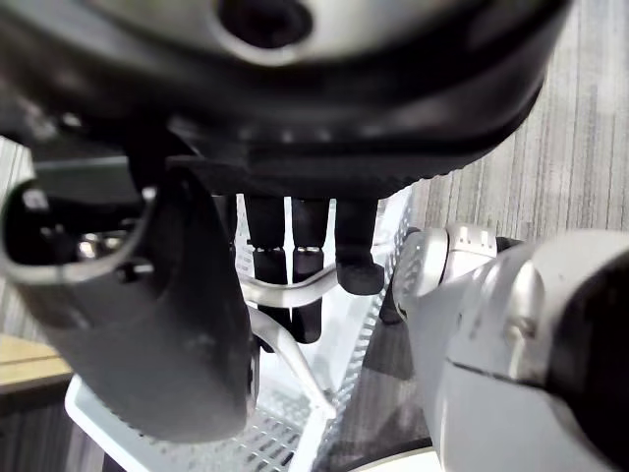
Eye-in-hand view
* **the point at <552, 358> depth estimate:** 81 millimeters
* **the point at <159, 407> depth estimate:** 68 millimeters
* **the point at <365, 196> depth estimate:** 90 millimeters
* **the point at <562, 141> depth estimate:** 551 millimeters
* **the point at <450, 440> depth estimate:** 110 millimeters
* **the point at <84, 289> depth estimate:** 43 millimeters
